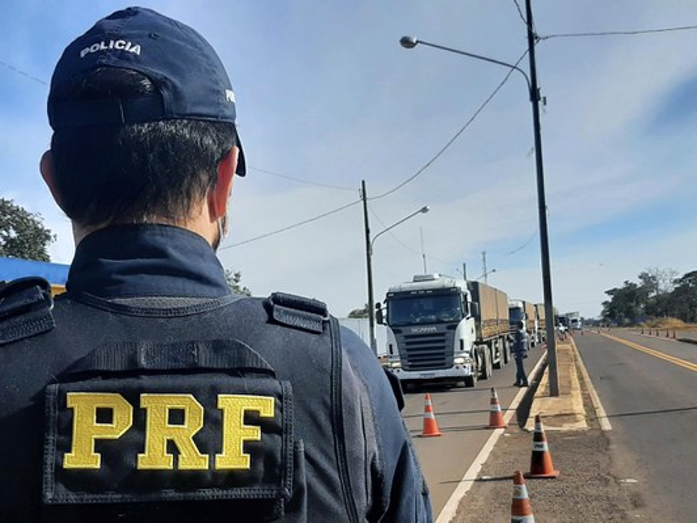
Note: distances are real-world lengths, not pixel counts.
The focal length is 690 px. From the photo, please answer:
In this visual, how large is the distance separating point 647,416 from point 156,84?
1311cm

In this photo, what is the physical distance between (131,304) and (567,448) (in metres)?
9.70

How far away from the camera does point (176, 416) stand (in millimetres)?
1126

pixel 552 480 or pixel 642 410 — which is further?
pixel 642 410

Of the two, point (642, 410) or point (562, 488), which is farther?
point (642, 410)

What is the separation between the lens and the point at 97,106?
1.35 m

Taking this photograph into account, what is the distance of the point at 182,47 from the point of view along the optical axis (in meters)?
1.41

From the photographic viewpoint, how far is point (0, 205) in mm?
51139

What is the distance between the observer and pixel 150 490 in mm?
1091

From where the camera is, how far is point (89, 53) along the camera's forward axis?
137 centimetres

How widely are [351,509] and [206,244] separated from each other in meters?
0.58

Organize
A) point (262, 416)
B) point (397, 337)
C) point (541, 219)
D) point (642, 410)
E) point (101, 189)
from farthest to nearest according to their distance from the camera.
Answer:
point (397, 337)
point (541, 219)
point (642, 410)
point (101, 189)
point (262, 416)

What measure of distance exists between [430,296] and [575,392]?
510cm

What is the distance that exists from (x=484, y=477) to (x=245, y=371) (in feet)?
25.3

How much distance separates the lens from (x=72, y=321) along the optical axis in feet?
4.02

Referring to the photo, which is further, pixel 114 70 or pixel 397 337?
pixel 397 337

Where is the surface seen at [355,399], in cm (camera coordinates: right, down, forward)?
(1, 25, 125)

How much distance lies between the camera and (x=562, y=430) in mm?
11346

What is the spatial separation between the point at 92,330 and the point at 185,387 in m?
0.21

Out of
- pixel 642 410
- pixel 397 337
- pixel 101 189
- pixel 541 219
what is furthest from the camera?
pixel 397 337

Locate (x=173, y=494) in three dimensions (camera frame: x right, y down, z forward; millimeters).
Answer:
(-272, 364, 1090)

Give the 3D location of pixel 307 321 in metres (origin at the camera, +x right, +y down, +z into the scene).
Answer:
(-0.08, 0.11, 1.28)

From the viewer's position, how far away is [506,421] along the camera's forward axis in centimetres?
1289
